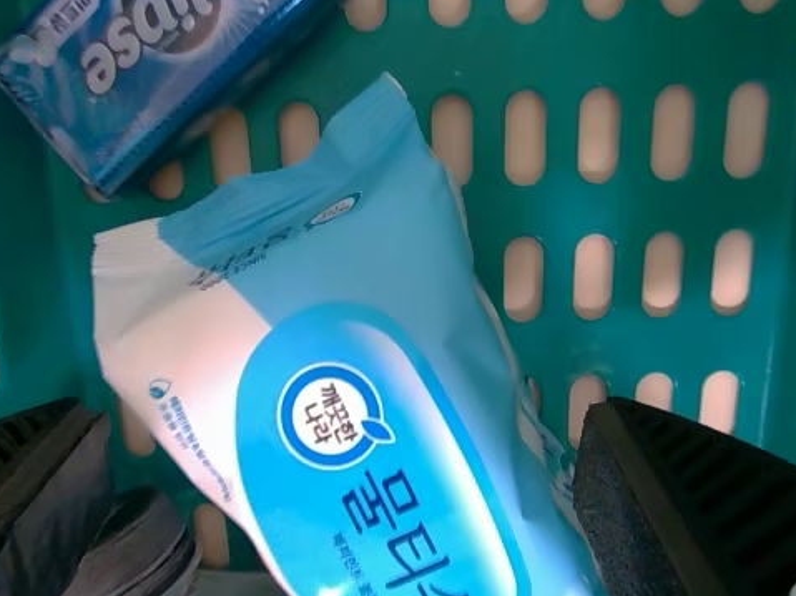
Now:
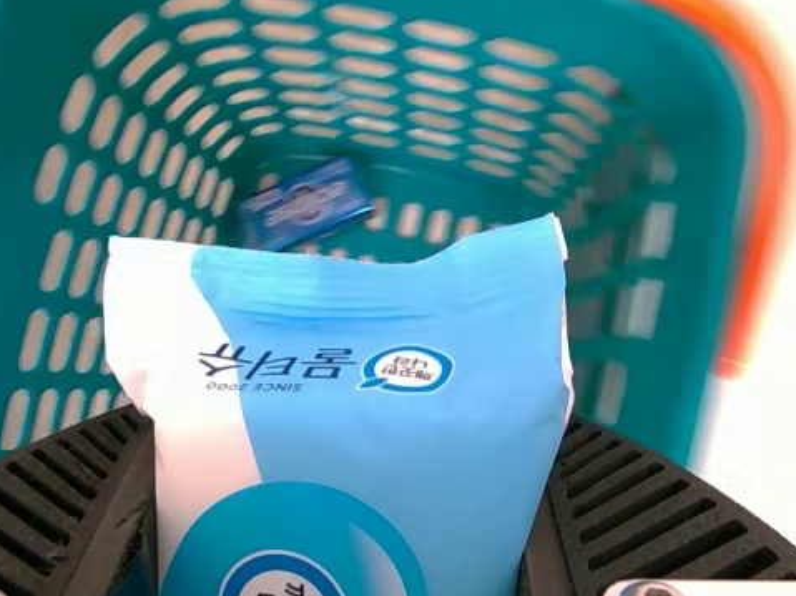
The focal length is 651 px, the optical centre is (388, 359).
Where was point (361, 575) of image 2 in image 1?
moved
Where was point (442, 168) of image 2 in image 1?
out of view
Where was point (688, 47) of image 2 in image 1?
out of view
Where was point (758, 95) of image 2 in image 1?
out of view
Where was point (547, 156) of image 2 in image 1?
out of view
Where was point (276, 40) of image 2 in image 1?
out of view
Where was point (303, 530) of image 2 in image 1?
moved
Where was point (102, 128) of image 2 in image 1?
out of view
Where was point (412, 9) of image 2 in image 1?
out of view
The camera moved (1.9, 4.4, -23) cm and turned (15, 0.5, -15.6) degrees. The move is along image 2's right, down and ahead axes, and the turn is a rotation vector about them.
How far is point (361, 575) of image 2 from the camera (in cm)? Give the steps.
Match in image 1: it moved, so can't triangulate
Depth: about 8.9 cm
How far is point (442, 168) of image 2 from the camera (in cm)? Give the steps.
Match in image 1: out of view, so can't triangulate
Depth: about 38.4 cm
